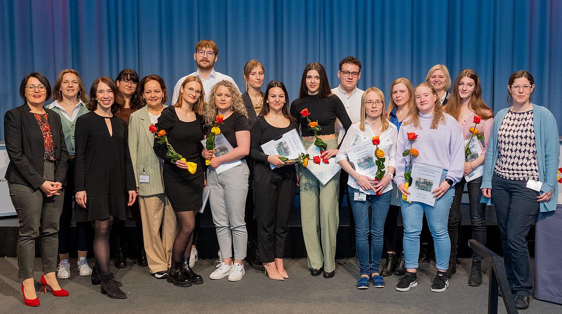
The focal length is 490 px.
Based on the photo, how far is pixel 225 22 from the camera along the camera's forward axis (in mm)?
5992

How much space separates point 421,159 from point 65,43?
458 cm

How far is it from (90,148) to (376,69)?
3834mm

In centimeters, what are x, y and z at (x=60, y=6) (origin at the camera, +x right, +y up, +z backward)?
(-266, 182, -590)

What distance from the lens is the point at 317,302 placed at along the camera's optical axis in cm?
343

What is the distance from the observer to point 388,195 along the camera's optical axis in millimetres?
3666

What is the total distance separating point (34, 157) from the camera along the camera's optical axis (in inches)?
131

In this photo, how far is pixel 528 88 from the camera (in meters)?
3.24

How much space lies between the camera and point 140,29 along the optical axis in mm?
5934

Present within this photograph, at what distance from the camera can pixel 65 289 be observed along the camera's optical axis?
372 cm

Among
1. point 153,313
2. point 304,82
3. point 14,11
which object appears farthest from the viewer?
point 14,11

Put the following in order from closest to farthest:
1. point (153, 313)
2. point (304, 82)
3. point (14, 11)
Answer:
point (153, 313), point (304, 82), point (14, 11)

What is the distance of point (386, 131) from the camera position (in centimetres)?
365

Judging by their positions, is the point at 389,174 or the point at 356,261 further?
the point at 356,261

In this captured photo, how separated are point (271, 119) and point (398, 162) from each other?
102 cm

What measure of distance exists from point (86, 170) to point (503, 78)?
200 inches

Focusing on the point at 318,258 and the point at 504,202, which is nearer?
the point at 504,202

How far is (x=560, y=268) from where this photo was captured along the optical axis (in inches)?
131

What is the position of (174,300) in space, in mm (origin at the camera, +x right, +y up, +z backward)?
(-760, -1023, -3482)

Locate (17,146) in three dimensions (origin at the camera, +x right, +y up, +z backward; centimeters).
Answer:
(-176, 7, -327)

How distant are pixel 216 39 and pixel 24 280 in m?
3.59

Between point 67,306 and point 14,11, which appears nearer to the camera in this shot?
point 67,306

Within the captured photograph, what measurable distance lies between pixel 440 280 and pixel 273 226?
1.33m
